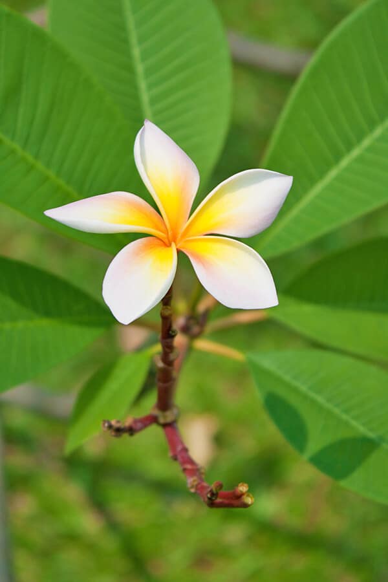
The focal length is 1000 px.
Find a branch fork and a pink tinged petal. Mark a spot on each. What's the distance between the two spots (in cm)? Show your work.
Branch fork: pixel (170, 411), depth: about 36.0 cm
Pink tinged petal: pixel (110, 215), depth: about 29.0 cm
Offset in the image plane: about 6.7 cm
Depth offset = 36.0 - 29.0 = 7.0 cm
Straight-line distance = sqrt(offset in the image plane^2 + depth offset^2) = sqrt(6.7^2 + 7.0^2) = 9.7 cm
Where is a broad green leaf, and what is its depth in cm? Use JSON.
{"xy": [107, 396], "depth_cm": 39.7}
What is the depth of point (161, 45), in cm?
42.9
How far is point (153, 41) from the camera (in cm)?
42.9
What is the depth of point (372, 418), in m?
0.37
